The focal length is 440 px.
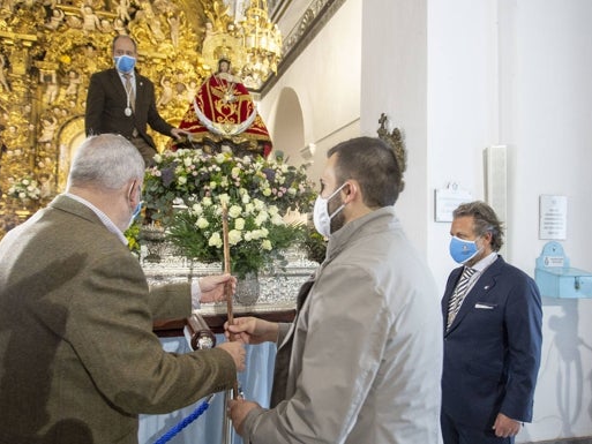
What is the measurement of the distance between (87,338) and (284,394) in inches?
28.6

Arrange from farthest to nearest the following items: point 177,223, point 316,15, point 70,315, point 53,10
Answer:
point 53,10, point 316,15, point 177,223, point 70,315

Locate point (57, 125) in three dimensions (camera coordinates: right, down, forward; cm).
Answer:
(-536, -218, 1005)

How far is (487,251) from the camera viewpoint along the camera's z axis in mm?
2733

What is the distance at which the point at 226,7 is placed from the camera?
10590mm

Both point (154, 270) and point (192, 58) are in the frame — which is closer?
point (154, 270)

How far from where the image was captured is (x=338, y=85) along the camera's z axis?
7.56 meters

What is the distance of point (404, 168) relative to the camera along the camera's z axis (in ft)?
12.4

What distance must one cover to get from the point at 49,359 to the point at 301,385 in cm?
80

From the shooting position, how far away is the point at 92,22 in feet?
33.7

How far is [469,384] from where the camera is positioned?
2493 mm

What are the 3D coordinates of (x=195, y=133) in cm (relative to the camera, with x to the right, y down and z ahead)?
(-112, -99, 497)

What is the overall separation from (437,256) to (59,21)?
34.8 ft

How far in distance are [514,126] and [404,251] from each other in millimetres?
2556

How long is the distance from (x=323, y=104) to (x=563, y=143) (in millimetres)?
5338

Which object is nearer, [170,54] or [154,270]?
[154,270]

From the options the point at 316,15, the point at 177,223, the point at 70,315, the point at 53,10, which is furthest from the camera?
the point at 53,10

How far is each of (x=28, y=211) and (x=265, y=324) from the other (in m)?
9.48

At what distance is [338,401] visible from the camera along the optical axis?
4.14 ft

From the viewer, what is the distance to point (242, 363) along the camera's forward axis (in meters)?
1.71

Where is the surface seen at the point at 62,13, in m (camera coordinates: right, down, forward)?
(-5.35, -4.80, 10.27)

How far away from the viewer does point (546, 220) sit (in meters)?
3.44
